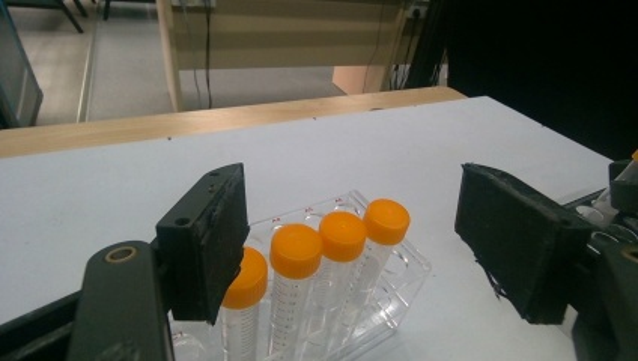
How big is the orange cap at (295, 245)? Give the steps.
Real size ≈ 2.2 cm
Edge pixels: (295, 224), (295, 279)
Size in the image = 279 - 224 = 55 px
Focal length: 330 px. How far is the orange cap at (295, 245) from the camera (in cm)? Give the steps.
Distance = focal length × real size / size in the image = 330 × 2.2 / 55 = 13.2 cm
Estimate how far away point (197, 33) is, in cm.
138.4
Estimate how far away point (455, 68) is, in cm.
147.5
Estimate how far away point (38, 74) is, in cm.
201.0
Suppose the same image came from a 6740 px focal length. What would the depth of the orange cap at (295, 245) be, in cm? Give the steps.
Distance = focal length × real size / size in the image = 6740 × 2.2 / 55 = 269.6 cm
